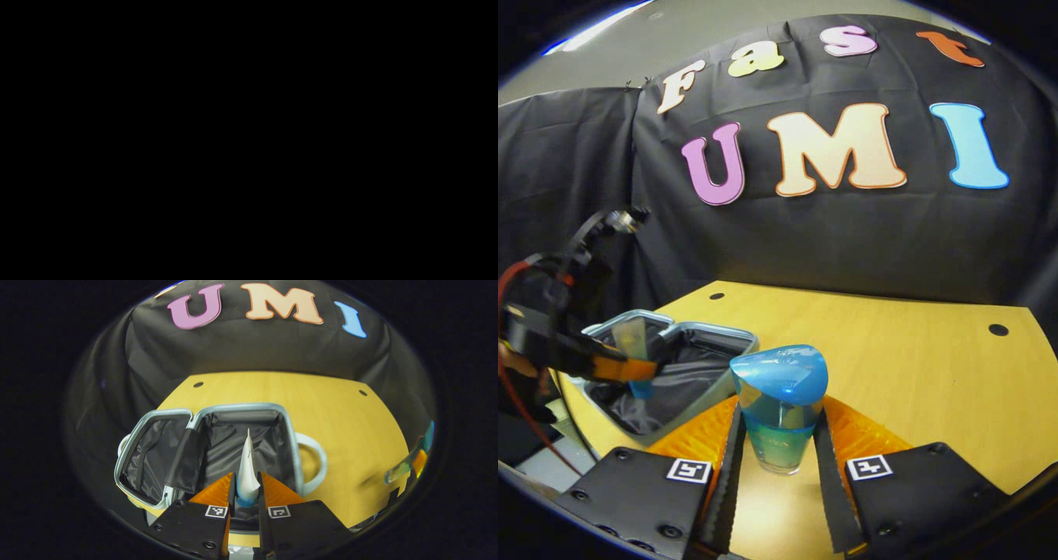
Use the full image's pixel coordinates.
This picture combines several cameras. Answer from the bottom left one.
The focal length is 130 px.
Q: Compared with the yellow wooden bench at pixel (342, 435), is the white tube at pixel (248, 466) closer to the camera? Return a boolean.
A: True
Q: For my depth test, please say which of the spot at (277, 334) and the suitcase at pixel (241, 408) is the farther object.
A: spot at (277, 334)
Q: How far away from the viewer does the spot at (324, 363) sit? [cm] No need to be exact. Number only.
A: 49
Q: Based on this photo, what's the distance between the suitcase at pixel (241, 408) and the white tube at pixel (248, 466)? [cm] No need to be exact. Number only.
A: 22
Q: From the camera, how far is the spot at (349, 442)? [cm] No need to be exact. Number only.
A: 28
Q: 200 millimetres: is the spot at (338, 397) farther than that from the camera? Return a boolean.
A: True
